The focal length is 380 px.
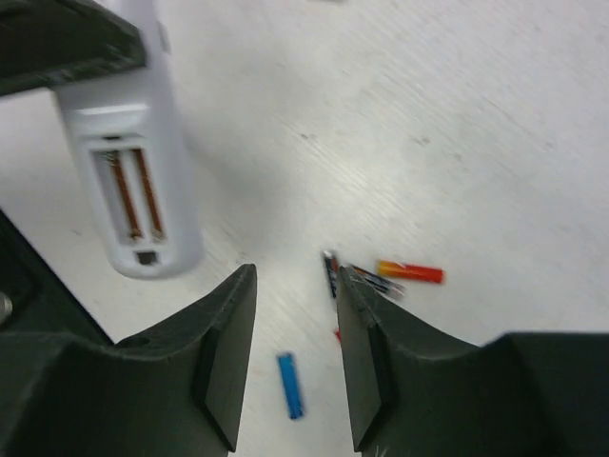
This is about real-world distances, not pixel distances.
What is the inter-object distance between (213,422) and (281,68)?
0.257 m

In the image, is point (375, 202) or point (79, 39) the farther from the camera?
point (375, 202)

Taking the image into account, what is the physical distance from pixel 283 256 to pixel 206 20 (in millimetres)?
196

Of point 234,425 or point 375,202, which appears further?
point 375,202

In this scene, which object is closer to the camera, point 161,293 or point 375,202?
point 375,202

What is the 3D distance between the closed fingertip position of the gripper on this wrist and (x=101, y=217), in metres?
0.088

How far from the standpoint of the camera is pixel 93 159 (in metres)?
0.148

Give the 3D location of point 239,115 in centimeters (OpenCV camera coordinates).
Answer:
(-4.8, -8.4, 28.3)

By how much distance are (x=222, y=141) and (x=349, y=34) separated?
0.401 ft

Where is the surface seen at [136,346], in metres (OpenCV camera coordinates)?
(-0.031, 0.022, 0.069)

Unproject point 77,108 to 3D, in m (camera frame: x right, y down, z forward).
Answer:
(-0.084, -0.044, 0.138)

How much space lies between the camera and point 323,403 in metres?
0.256

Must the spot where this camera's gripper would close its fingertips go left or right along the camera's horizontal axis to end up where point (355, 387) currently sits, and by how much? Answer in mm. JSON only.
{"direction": "right", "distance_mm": 17}

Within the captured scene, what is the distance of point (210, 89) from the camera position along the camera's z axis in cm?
28.8

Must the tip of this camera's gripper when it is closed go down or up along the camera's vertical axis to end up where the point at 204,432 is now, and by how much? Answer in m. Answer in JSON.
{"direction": "down", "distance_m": 0.021}

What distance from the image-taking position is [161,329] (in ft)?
0.270

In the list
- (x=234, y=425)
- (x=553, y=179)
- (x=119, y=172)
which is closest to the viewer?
(x=234, y=425)

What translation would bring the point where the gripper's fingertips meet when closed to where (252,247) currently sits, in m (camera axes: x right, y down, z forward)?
(-0.033, -0.004, 0.124)

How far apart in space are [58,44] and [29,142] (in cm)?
24.7

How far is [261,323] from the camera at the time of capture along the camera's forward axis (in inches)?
10.55

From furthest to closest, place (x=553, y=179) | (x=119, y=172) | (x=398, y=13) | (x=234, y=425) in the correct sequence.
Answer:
(x=398, y=13), (x=553, y=179), (x=119, y=172), (x=234, y=425)

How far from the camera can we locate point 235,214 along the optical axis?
277 millimetres

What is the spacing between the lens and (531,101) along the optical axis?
0.247 meters

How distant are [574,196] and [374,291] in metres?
0.202

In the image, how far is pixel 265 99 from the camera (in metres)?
0.280

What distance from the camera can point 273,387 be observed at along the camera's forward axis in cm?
26.3

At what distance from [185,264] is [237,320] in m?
0.083
